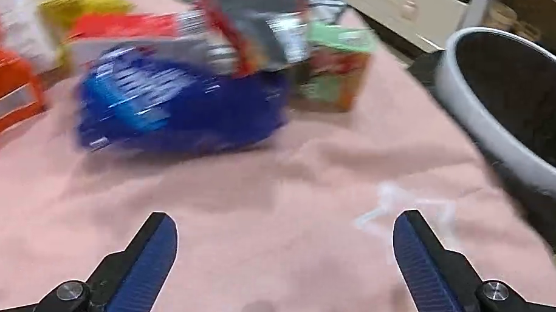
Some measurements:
will need to grip the blue packet, how wide is it
No need to be exact.
0.05 m
